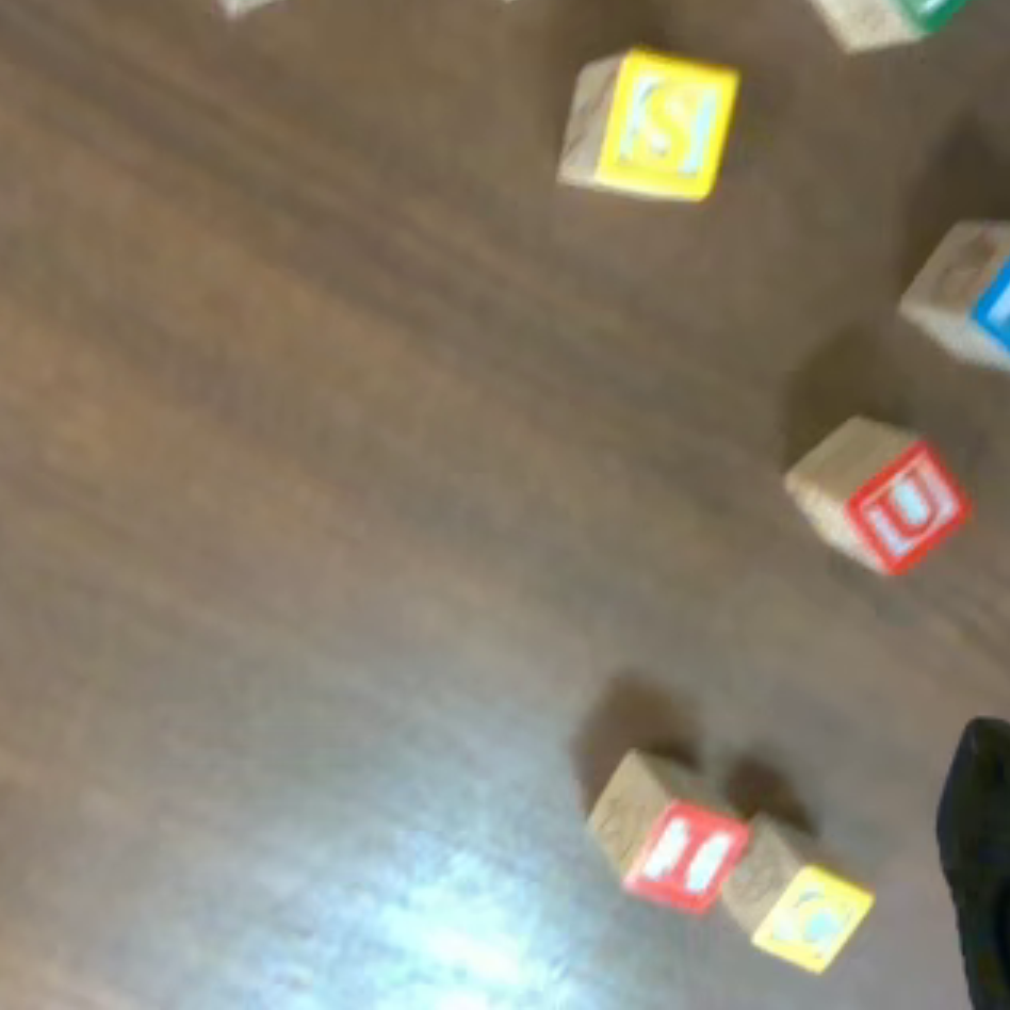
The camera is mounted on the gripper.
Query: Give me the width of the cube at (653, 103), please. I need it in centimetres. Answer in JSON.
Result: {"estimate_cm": 3.9}
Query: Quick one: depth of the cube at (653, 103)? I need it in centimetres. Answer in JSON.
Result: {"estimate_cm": 25.2}
